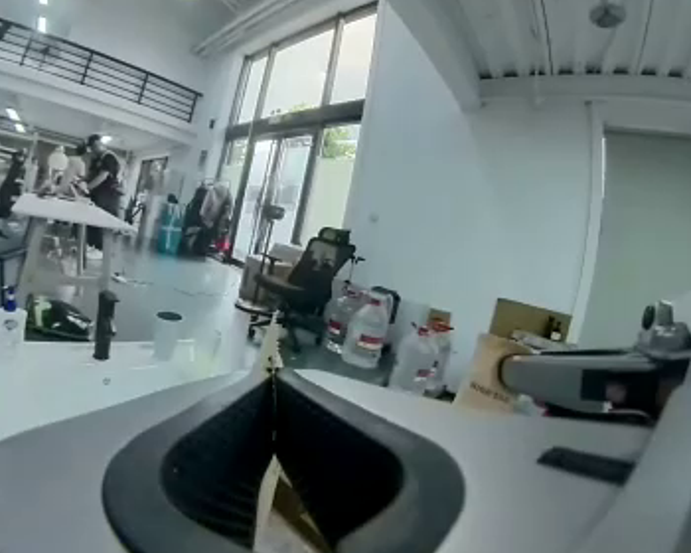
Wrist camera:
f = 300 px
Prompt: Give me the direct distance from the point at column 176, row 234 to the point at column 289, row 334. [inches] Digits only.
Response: 131.6

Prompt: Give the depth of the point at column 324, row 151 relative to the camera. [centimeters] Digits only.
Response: 393.0

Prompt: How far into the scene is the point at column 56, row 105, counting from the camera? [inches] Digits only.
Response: 128.8

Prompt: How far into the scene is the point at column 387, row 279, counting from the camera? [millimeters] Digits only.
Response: 3069

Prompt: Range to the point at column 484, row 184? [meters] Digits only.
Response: 2.585

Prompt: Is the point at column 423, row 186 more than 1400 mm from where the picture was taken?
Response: yes

